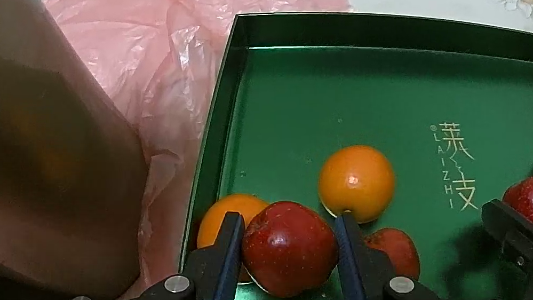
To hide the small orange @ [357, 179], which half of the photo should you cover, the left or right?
Right
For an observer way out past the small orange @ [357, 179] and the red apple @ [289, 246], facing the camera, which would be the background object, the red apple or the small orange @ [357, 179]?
The red apple
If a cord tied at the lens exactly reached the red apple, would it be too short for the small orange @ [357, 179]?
Yes
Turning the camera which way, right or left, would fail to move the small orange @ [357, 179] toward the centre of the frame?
Left
